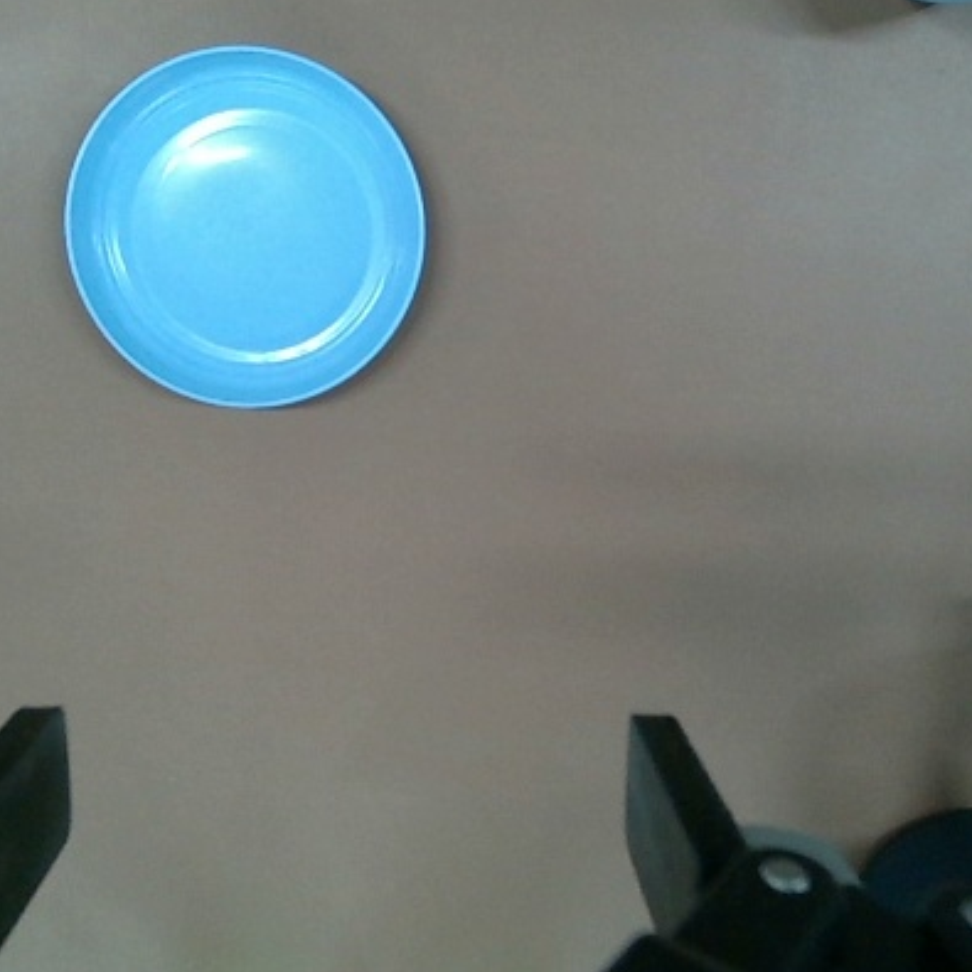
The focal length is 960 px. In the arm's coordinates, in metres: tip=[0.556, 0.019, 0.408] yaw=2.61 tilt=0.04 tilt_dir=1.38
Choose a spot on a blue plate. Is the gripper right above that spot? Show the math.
Blue plate: pixel (247, 207)
Where the gripper would land: (386, 387)
Offset right in the picture: about -0.078 m
Offset up in the picture: about 0.106 m
Picture right, in the arm's axes = (cos(yaw), sin(yaw)) = (cos(2.61), sin(2.61)) = (-0.862, 0.507)
Picture up, in the arm's axes = (-sin(yaw), cos(yaw)) = (-0.507, -0.862)
Move = offset right * picture right + offset up * picture up = -0.078 * (-0.862, 0.507) + 0.106 * (-0.507, -0.862) = (0.013, -0.131) m
Target = tip + move = (0.556, 0.019) + (0.013, -0.131) = (0.569, -0.112) m
Distance to move = sqrt(0.013^2 + (-0.131)^2) = 0.132 m
Lined up (within 0.02 m)? 0.132 >= 0.02, so no
